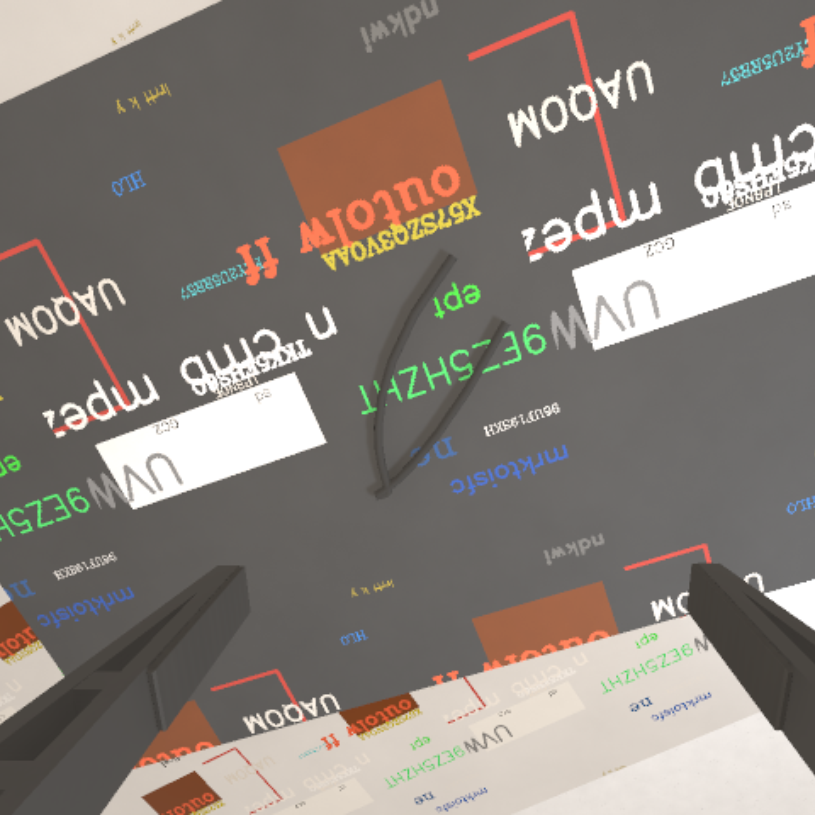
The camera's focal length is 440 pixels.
Along where the gripper points, the separation between its tips and the surface at <654, 352> is 0.189 m.
The side of the gripper that the surface at <654, 352> is on is the right.
The left/right gap between the gripper fingers and the surface at <309, 129> measures 0.084 m left.
The approach-axis offset between the TCP and the surface at <267, 702> is 0.201 m.
In tool coordinates, the vertical delta from the gripper's pointing axis to the surface at <267, 702> is 0.237 m down.
Laterally, the surface at <267, 702> lies away from the gripper tips by 0.150 m left.
In tool coordinates, the vertical delta from the gripper's pointing axis to the surface at <654, 352> is 0.029 m up.
